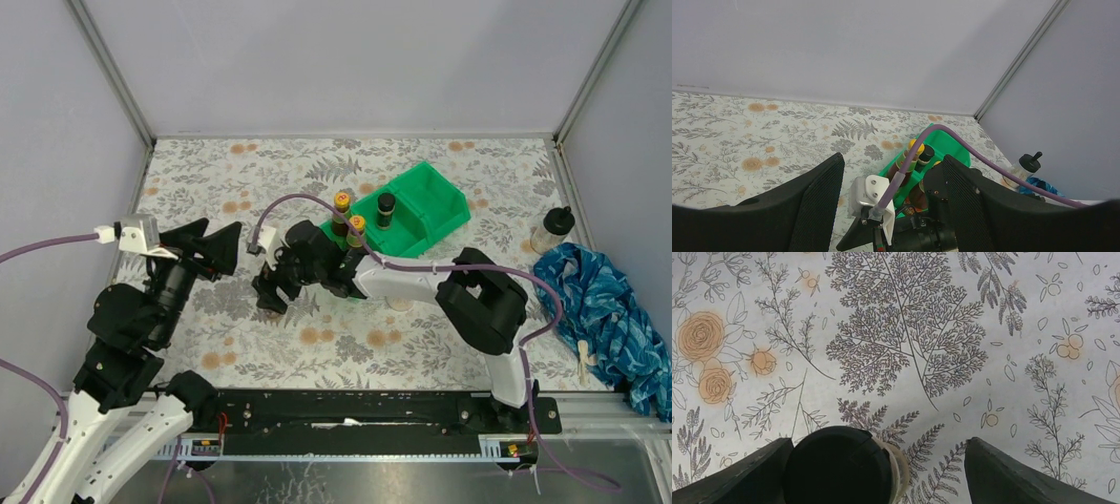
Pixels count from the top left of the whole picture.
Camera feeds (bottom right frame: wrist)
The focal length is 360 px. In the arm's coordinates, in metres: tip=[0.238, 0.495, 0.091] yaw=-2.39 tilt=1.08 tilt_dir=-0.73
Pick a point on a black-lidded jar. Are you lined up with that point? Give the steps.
Black-lidded jar: pixel (837, 483)
Where the gripper would land, going straight down: (877, 444)
Gap right in the picture ≈ -0.010 m
Gap up in the picture ≈ -0.015 m
Picture right, in the arm's axes = (cos(yaw), sin(yaw)) = (cos(-2.39), sin(-2.39)) = (-0.731, -0.683)
Picture up, in the arm's axes = (-sin(yaw), cos(yaw)) = (0.683, -0.731)
Move = gap right × picture right + gap up × picture up = -0.010 × (-0.731, -0.683) + (-0.015) × (0.683, -0.731) = (-0.003, 0.018) m
Target = tip + move = (0.238, 0.495) + (-0.003, 0.018) = (0.235, 0.513) m
Distance to move = √((-0.003)² + 0.018²) = 0.018 m
Lined up (within 0.02 m)? 0.018 < 0.02, so yes
